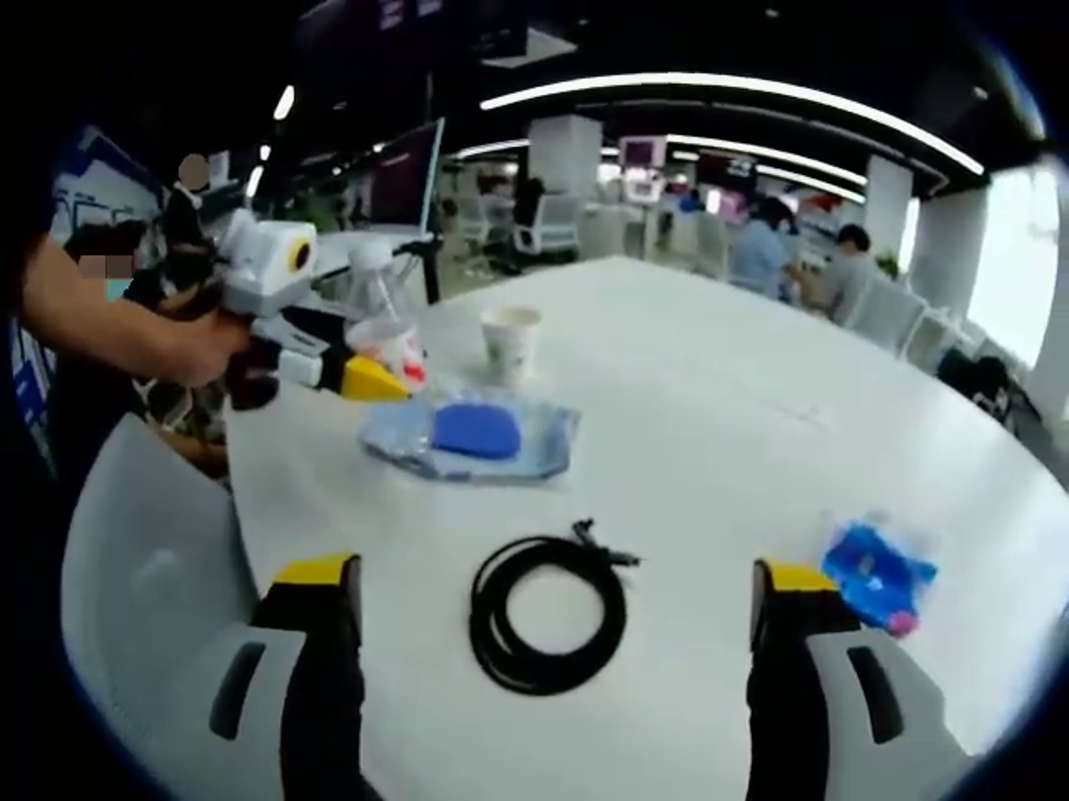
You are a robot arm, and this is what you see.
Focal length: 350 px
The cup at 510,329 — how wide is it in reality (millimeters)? 56mm
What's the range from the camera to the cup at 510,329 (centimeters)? 38.1cm
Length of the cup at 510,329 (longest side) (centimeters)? 10.0cm
